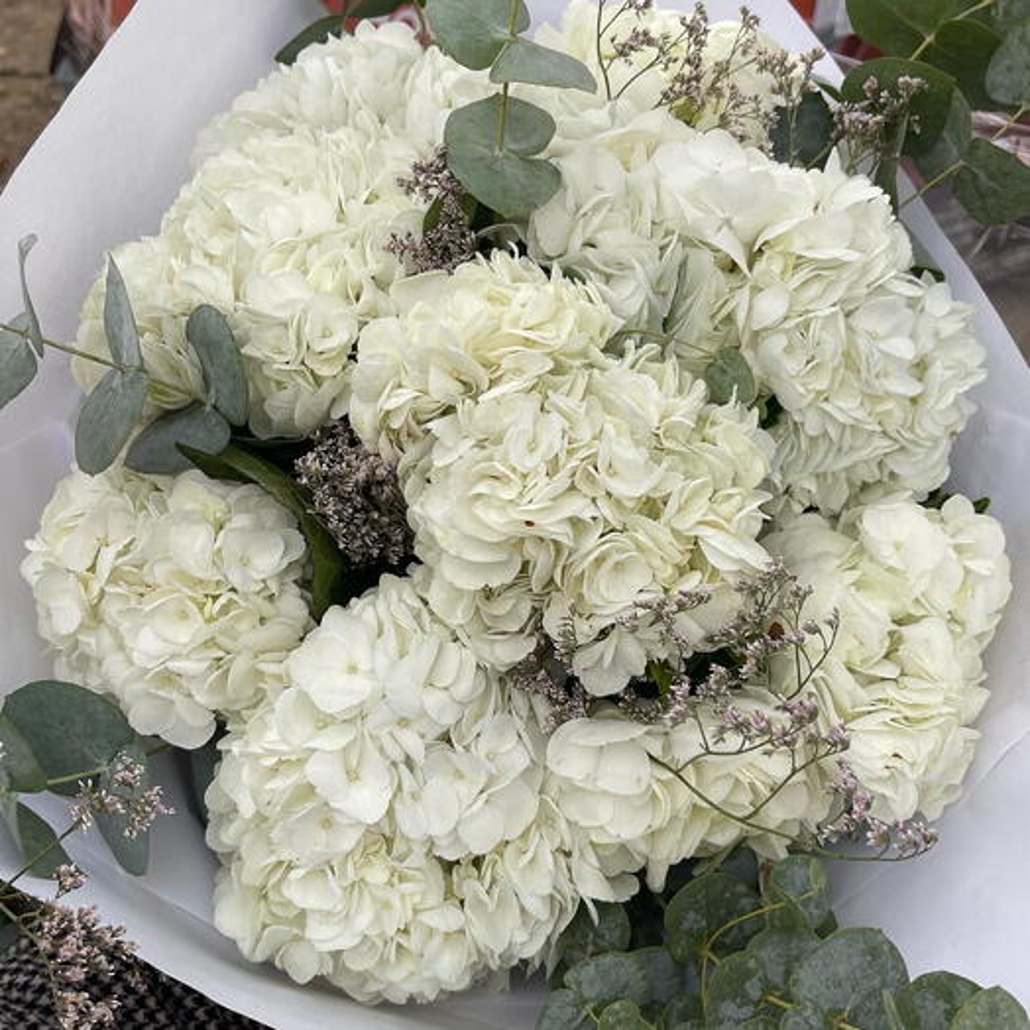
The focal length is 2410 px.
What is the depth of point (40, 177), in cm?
124.9
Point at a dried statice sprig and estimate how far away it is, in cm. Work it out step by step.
Location: (356, 498)
Opposite edges: (319, 435), (396, 565)
Apparent size = √((396 − 319)² + (565 − 435)²) = 151 px
True size ≈ 6.8 cm
Depth = focal length × true size ÷ apparent size = 2410 × 6.8 ÷ 151 = 108.5 cm
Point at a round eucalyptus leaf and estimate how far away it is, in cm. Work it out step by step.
Location: (118, 824)
Opposite edges: (126, 871), (136, 740)
Apparent size = √((136 − 126)² + (871 − 740)²) = 131 px
True size ≈ 6.2 cm
Depth = focal length × true size ÷ apparent size = 2410 × 6.2 ÷ 131 = 114.1 cm
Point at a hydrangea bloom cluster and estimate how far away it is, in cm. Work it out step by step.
Location: (553, 464)
Opposite edges: (400, 315), (694, 586)
Apparent size = √((694 − 400)² + (586 − 315)²) = 400 px
True size ≈ 17.2 cm
Depth = focal length × true size ÷ apparent size = 2410 × 17.2 ÷ 400 = 103.6 cm
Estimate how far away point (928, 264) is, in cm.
124.4
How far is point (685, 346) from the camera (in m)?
1.103
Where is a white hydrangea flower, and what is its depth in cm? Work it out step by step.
Location: (394, 816)
Opposite edges: (315, 631), (468, 985)
Apparent size = √((468 − 315)² + (985 − 631)²) = 386 px
True size ≈ 17.3 cm
Depth = focal length × true size ÷ apparent size = 2410 × 17.3 ÷ 386 = 108.0 cm
